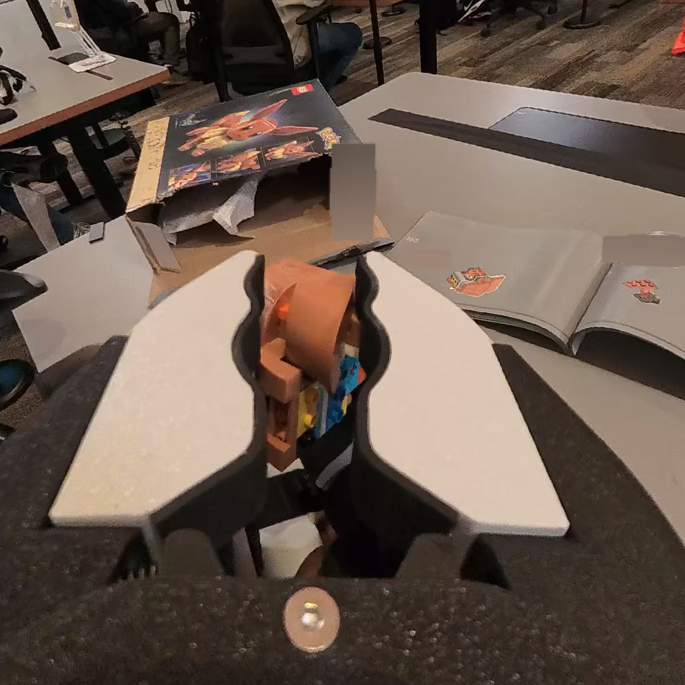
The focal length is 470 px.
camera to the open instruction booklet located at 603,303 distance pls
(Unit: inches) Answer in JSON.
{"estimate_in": 13.6}
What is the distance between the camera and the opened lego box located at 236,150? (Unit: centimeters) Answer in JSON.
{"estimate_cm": 52.0}
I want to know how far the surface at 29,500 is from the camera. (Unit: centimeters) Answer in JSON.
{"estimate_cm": 6.5}
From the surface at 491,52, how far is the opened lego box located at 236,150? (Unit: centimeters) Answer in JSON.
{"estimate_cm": 346.8}
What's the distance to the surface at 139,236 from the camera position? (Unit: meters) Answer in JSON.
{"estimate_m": 0.474}
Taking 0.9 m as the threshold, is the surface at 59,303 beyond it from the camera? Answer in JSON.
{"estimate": false}
